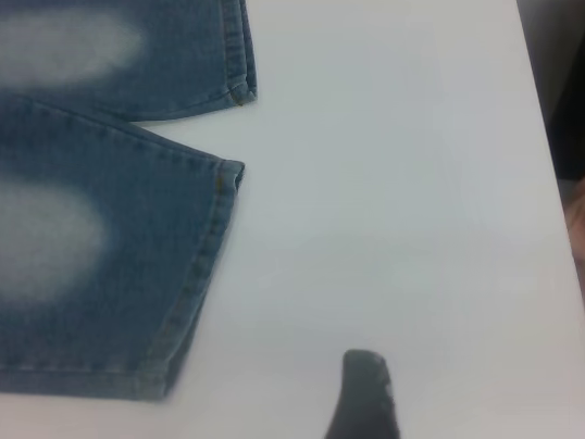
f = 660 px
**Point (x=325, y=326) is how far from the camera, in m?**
About 0.44m from the camera.

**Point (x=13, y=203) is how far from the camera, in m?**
About 0.49m from the camera.

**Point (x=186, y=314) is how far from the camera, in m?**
About 0.44m from the camera.

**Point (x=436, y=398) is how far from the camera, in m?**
About 0.42m from the camera.

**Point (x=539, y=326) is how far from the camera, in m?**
About 0.45m from the camera.

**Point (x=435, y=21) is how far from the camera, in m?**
About 0.61m from the camera.

